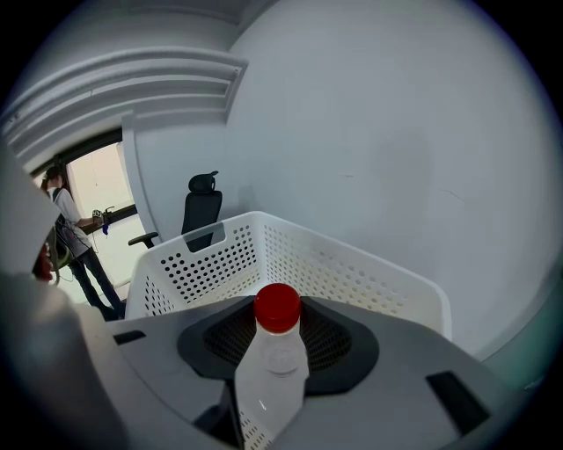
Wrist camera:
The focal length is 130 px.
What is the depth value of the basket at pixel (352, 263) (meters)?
Depth: 0.174 m.
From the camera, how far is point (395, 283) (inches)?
About 5.2 in from the camera.
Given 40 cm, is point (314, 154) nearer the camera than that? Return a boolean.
False
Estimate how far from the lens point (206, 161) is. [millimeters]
It's 1167 mm away.
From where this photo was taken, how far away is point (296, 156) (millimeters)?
Maybe 724 mm.
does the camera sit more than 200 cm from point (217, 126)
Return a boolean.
False
